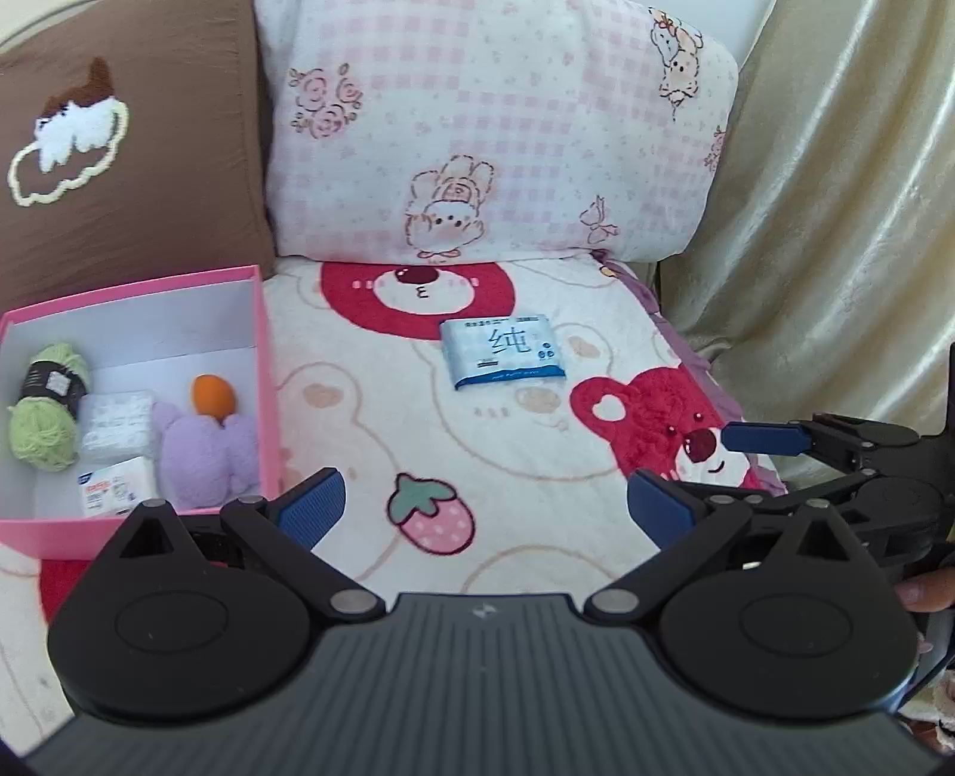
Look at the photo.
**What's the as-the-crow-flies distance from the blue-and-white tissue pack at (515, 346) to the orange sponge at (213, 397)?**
29cm

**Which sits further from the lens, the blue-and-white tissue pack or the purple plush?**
the blue-and-white tissue pack

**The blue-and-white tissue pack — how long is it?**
12cm

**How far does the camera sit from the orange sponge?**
33cm

